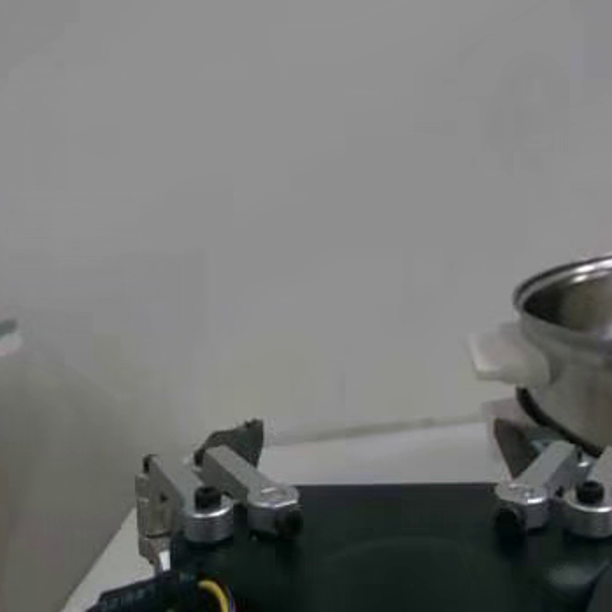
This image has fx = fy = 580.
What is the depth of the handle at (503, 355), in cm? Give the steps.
True span ≈ 4.7 cm
Endpoints: (470, 355), (542, 355)
Span in the image = 542 − 470 = 72 px
Depth = focal length × true span ÷ span in the image = 580 × 4.7 ÷ 72 = 37.9 cm
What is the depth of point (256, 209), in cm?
68.6
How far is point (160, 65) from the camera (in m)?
0.656
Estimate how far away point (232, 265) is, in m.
0.702
